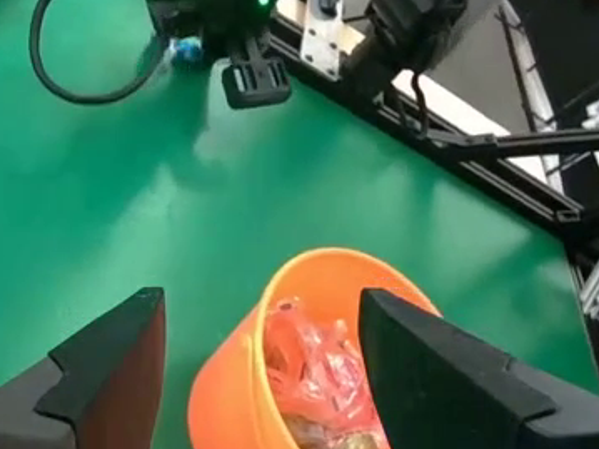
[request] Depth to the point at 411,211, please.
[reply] Its depth is about 609 millimeters.
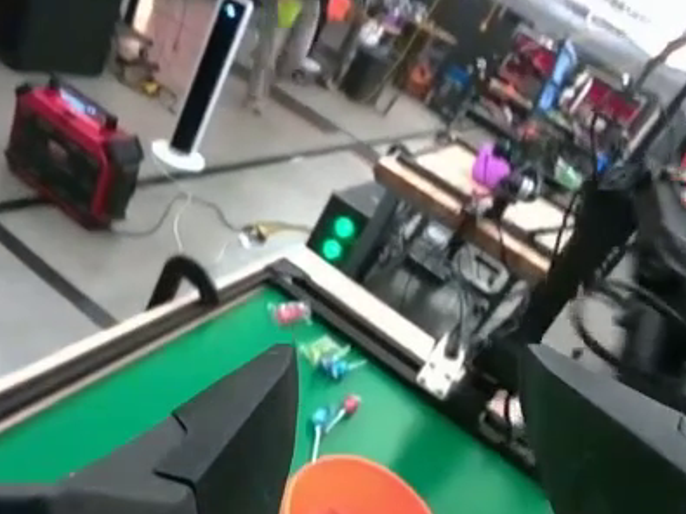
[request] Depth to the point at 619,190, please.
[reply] Its depth is about 663 millimeters.
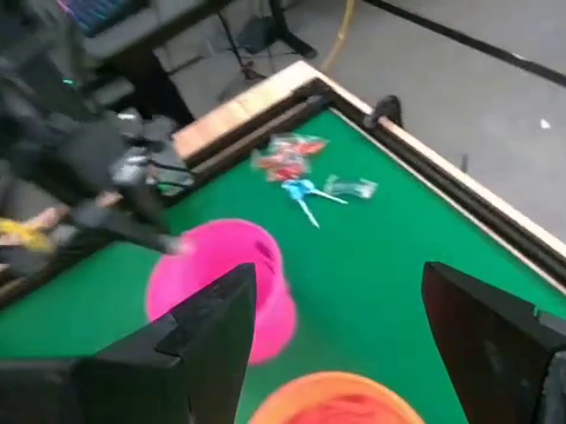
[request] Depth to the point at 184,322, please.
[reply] Its depth is about 71 millimeters.
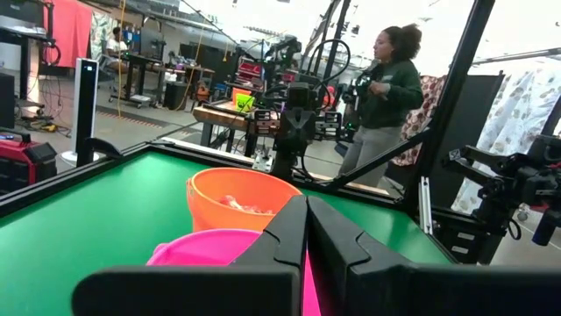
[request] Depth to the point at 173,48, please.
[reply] Its depth is about 4626 millimeters.
